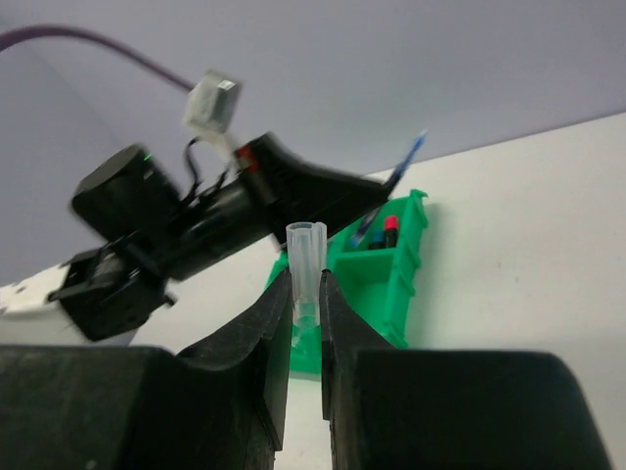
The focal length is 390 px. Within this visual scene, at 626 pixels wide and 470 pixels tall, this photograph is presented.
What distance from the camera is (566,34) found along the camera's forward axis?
1.896 feet

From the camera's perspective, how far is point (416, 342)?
54.2 cm

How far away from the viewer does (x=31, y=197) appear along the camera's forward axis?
81.9cm

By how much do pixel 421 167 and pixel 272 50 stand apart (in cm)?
37.5

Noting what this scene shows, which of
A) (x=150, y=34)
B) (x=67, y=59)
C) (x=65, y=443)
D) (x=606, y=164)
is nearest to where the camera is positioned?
(x=65, y=443)

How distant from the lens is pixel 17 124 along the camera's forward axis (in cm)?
81.5

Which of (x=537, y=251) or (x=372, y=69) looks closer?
(x=537, y=251)

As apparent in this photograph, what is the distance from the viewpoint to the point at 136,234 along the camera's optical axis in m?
0.30

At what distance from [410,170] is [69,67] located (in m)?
0.81

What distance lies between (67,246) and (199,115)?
0.77 metres

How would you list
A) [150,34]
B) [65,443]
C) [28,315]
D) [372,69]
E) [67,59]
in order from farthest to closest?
1. [67,59]
2. [150,34]
3. [372,69]
4. [28,315]
5. [65,443]

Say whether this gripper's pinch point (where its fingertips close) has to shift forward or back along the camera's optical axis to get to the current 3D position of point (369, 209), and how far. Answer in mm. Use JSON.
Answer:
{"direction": "forward", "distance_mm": 186}

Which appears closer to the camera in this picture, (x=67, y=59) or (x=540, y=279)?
(x=540, y=279)

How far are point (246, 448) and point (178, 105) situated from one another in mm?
924

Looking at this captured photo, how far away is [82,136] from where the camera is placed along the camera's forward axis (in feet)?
3.06

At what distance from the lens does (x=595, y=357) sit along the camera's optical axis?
1.378ft

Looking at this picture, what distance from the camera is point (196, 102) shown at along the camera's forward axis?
0.29 m

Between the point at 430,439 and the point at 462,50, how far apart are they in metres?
0.72

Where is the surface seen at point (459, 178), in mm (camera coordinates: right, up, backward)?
(261, 101, -726)

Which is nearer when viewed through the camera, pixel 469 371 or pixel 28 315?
pixel 469 371

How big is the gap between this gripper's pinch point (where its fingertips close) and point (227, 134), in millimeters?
189

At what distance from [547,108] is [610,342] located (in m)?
0.43

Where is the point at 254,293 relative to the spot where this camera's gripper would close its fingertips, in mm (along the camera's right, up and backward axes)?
(-133, -107, -648)

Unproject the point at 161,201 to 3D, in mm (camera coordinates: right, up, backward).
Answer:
(-126, 24, -301)

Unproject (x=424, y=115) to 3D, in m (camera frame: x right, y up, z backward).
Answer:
(0.199, 0.225, -0.737)

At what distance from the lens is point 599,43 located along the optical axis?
22.65 inches

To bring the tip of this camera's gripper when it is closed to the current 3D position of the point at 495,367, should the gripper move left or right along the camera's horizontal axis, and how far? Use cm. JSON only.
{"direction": "right", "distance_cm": 2.1}
